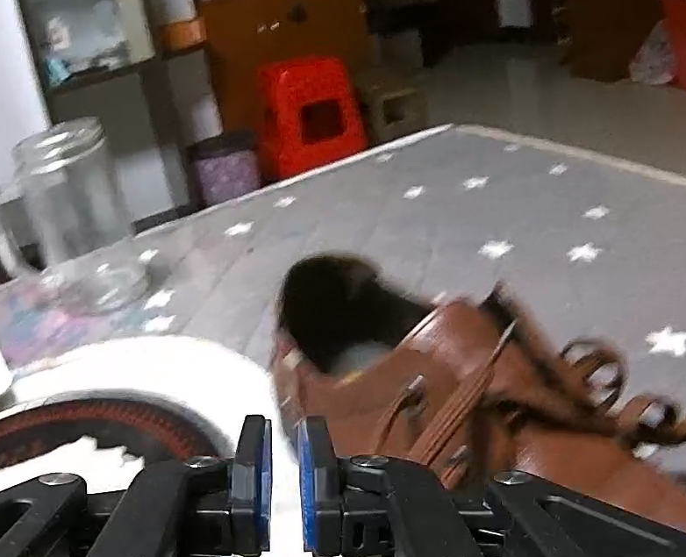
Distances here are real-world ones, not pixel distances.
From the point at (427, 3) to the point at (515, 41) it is 2.6 feet.
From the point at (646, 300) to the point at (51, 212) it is 1.4 feet.
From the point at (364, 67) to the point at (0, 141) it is 4.8 feet.
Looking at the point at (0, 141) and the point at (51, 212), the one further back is the point at (0, 141).
